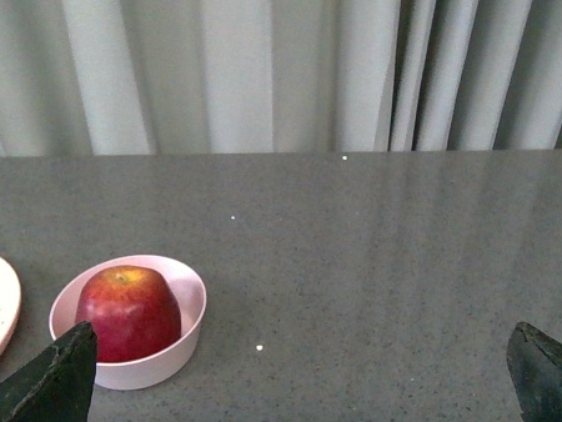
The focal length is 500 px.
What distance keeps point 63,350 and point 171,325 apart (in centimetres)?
29.4

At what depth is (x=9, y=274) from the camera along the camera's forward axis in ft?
1.49

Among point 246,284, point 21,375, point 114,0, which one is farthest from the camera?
point 114,0

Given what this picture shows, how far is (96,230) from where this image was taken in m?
0.56

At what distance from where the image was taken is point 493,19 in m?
0.63

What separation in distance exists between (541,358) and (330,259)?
426mm

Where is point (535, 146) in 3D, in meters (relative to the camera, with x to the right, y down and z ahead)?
(0.369, -0.093, 0.736)

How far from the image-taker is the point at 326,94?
28.12 inches

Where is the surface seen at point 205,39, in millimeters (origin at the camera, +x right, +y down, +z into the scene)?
(-100, -227, 658)

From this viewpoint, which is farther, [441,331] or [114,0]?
[114,0]

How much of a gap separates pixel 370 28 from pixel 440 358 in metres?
0.42

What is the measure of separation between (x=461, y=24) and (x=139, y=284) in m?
0.50

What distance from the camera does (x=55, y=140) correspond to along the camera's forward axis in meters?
0.75

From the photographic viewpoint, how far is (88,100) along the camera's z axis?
2.284 feet

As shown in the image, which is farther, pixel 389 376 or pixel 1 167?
pixel 1 167

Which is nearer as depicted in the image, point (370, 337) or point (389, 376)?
point (389, 376)

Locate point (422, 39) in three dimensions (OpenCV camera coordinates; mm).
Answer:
(177, -215, 633)

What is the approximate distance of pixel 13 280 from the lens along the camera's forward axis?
44.9 cm

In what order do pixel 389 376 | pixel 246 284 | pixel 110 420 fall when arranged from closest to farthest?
pixel 110 420
pixel 389 376
pixel 246 284

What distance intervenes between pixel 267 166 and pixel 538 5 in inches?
15.72

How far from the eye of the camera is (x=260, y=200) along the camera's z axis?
0.62 m

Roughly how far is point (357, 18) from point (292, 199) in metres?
0.24

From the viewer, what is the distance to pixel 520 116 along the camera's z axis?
723 mm
